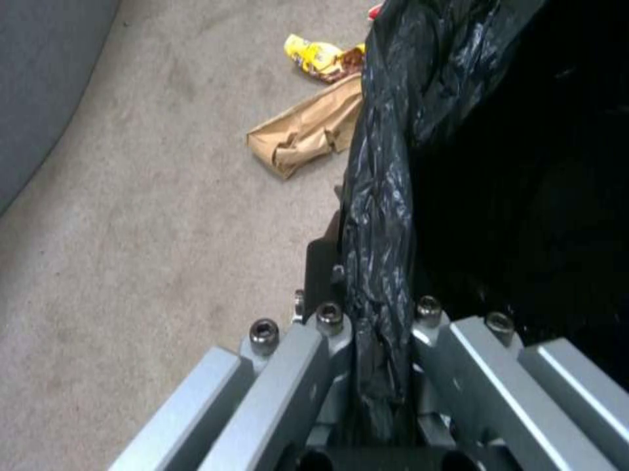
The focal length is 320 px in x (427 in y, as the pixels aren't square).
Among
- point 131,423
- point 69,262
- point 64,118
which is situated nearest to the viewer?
point 131,423

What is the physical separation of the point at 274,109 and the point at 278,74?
0.07m

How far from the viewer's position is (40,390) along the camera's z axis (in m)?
0.41

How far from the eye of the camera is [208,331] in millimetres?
418

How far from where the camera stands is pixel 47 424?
0.39 m

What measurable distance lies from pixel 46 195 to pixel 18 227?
0.05 m

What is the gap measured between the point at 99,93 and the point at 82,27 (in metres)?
0.10

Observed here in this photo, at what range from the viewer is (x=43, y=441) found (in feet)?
1.25

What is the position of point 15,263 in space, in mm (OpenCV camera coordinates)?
(-464, 25, 497)

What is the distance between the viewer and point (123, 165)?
557mm

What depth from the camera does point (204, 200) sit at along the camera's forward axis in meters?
0.51

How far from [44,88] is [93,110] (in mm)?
77

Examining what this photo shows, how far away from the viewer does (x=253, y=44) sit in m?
0.65

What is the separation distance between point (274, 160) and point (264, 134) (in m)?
0.05

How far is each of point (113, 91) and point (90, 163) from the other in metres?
0.14

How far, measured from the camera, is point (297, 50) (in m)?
0.58

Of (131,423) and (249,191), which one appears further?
(249,191)

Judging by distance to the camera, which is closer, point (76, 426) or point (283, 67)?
point (76, 426)

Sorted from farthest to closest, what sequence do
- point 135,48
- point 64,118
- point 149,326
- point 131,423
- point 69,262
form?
point 135,48 → point 64,118 → point 69,262 → point 149,326 → point 131,423

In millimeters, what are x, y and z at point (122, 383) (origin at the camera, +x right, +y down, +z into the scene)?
(-241, 134, 403)

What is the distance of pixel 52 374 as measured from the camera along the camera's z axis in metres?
0.42

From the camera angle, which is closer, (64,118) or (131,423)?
(131,423)

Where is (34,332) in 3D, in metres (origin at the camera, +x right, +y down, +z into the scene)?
(-0.389, 0.095, 0.446)
